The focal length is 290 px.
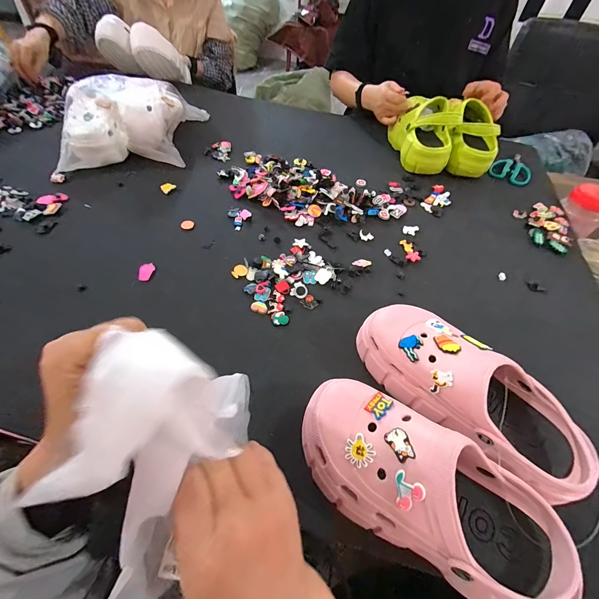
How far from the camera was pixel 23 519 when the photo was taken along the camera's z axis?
8.04 inches

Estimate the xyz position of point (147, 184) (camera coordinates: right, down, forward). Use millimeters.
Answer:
(-318, -241, 608)

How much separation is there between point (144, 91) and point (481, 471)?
2.839 feet

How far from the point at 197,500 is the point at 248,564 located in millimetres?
47

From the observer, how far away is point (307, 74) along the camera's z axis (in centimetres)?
135.3

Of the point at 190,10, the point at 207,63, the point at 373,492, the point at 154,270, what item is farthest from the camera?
the point at 207,63

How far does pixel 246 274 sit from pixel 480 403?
14.27 inches

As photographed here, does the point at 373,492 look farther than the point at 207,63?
No

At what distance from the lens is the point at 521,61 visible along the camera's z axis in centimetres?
120.7

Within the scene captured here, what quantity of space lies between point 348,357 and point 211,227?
0.350 m

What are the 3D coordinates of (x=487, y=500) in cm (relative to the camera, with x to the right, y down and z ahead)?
(17.5, 18.7, 27.1)

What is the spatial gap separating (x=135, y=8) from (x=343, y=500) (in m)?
1.442

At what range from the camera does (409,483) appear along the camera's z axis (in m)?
0.245

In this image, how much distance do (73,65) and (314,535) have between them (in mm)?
1451

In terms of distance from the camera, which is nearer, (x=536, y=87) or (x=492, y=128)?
(x=492, y=128)

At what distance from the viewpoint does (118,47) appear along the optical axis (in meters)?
0.775

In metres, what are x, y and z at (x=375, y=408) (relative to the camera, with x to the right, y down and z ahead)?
(0.075, 0.107, 0.285)

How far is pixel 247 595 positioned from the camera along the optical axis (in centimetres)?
16.6

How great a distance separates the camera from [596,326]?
45.4 centimetres

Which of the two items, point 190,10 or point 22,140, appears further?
point 190,10

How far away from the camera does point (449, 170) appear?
2.256ft

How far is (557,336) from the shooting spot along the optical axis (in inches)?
17.72

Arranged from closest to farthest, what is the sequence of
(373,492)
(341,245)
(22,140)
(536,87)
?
1. (373,492)
2. (341,245)
3. (22,140)
4. (536,87)
